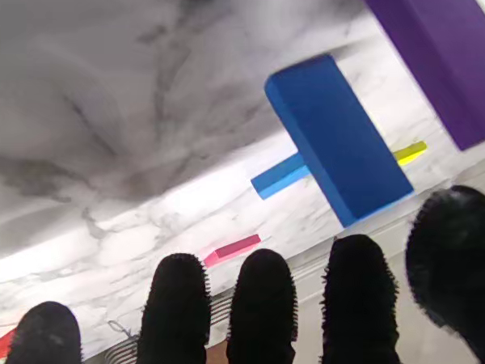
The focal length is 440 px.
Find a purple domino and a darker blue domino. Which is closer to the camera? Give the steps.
Purple domino: at (442, 44), depth: about 7.7 cm
Darker blue domino: at (338, 136), depth: about 11.1 cm
Depths: 7.7 < 11.1
Closer to the camera: purple domino
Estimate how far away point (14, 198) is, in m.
0.105
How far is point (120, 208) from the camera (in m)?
0.145
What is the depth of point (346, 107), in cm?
11.3
